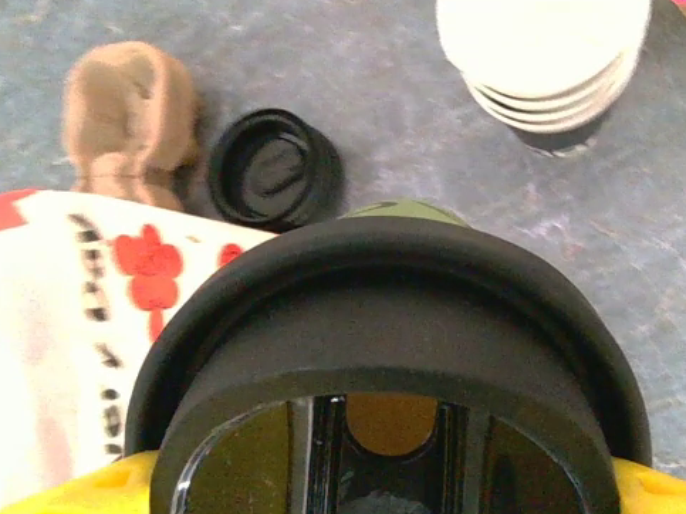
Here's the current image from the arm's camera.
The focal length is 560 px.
Find the distance between the takeout coffee located at 385,372 and the camera. 6.4 centimeters
From where the camera sits, does the point at 496,301 lie nearer than the point at 637,128? Answer yes or no. yes
What's the camera depth reading for the point at 415,313? 7.4 centimeters
